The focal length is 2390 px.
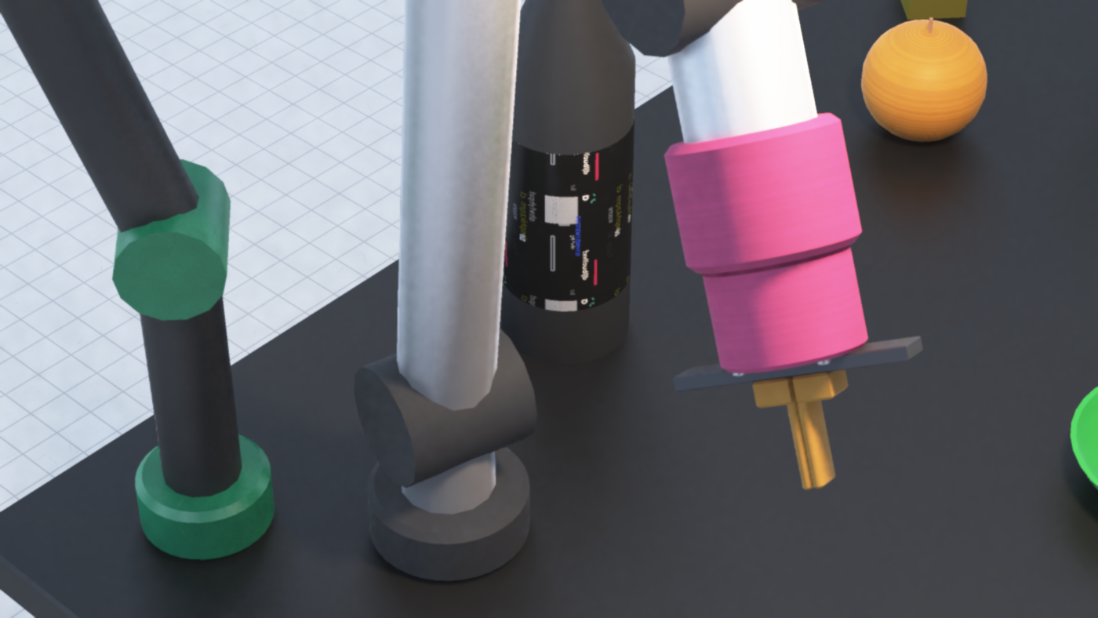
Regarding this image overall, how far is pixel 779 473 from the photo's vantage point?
1.321m

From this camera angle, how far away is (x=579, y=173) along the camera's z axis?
1306 mm

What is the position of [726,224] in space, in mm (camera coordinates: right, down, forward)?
(65, -31, 875)

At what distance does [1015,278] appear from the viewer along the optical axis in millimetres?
1453

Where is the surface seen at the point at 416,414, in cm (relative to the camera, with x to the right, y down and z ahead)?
(-6.6, 5.3, 118.9)

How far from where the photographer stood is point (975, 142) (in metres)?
1.563

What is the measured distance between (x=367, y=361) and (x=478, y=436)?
202 mm

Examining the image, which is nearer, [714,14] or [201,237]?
[714,14]

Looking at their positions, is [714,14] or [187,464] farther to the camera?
[187,464]

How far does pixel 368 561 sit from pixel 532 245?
0.205 meters

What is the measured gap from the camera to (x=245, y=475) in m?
1.269

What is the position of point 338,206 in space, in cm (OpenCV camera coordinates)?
(-24.2, -11.8, 274.6)

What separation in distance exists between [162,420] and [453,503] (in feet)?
0.512

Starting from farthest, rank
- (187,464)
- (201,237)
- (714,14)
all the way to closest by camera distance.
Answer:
1. (187,464)
2. (201,237)
3. (714,14)

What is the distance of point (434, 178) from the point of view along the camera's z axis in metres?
1.089

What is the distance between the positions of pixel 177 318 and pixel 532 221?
0.802 ft

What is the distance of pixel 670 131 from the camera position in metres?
1.573

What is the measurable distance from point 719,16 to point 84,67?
34.7cm

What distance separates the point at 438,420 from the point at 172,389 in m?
0.138

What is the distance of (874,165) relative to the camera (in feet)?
5.066

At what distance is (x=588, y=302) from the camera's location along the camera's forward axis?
4.480ft

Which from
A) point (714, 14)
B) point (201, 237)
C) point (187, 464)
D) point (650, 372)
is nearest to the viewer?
point (714, 14)
